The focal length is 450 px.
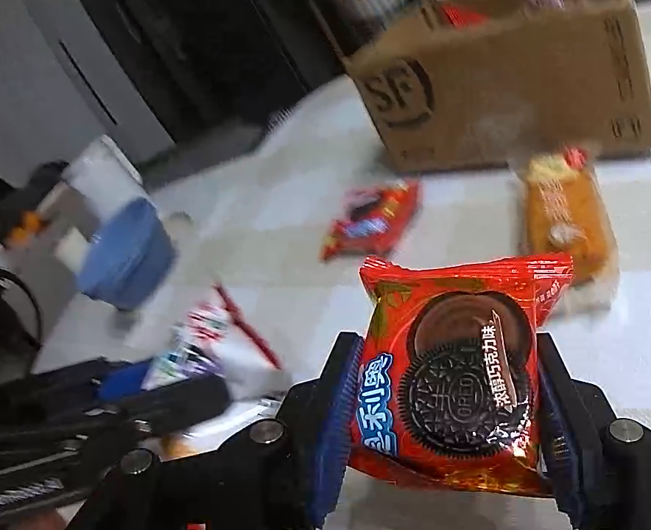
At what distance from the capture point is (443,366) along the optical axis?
0.100 meters

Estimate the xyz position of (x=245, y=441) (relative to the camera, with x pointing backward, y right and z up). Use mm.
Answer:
(-80, -16, -33)

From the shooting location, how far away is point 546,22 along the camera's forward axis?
218mm

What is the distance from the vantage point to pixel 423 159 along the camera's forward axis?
359 millimetres

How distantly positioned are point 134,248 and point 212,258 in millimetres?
220

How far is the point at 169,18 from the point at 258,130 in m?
0.924

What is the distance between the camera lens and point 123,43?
2719 millimetres

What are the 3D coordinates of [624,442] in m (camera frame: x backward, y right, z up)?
(-0.062, 0.049, -0.033)

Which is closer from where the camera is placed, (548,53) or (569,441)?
(569,441)

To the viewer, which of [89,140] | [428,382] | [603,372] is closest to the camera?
[428,382]

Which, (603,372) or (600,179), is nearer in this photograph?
(603,372)

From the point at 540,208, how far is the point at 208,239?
0.431 m

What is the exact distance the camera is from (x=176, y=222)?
0.813 metres

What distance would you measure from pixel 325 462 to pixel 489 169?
30.6 centimetres

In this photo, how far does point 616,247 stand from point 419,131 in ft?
0.584

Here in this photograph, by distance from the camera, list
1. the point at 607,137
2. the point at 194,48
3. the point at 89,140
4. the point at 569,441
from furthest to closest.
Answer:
the point at 89,140 > the point at 194,48 > the point at 607,137 > the point at 569,441

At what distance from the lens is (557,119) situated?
26.4cm

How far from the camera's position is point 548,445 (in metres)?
0.080

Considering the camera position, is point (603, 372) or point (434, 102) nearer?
point (603, 372)

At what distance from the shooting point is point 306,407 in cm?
9.1

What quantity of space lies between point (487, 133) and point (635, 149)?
0.360 feet

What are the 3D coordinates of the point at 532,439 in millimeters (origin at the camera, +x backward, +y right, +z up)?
(-85, 42, -39)

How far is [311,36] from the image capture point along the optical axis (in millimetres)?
2193
